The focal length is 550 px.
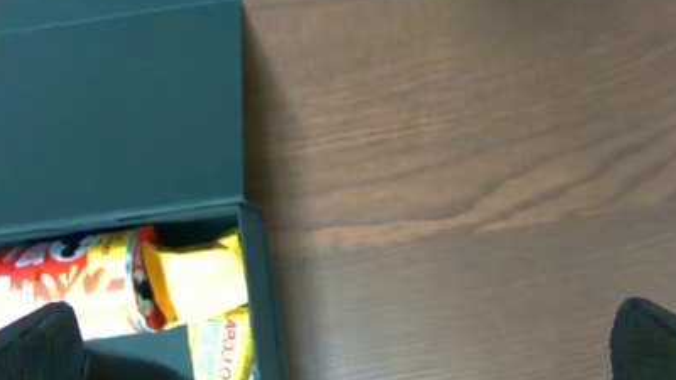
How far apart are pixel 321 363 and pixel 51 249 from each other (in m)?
0.20

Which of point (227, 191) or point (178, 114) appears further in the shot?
point (178, 114)

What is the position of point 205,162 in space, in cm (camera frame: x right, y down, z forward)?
(-8.2, -1.7, 33.9)

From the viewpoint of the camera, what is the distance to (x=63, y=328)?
0.09 m

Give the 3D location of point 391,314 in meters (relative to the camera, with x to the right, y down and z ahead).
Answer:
(0.038, 0.088, 0.400)

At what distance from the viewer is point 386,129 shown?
412 millimetres

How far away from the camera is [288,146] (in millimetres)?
412

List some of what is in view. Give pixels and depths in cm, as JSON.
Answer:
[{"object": "container", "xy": [262, 331], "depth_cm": 35.1}]

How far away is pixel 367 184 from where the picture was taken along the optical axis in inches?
16.10

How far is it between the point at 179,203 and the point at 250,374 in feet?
0.45

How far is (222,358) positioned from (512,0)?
1.116ft

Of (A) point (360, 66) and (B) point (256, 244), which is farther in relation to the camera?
(A) point (360, 66)

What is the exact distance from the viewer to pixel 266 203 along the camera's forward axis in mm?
409

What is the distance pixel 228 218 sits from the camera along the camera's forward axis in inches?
15.79

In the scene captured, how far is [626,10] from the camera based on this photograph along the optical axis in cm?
41.7

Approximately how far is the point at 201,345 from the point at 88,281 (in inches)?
3.41

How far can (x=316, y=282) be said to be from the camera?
40.3cm

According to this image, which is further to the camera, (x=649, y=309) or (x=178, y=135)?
(x=178, y=135)
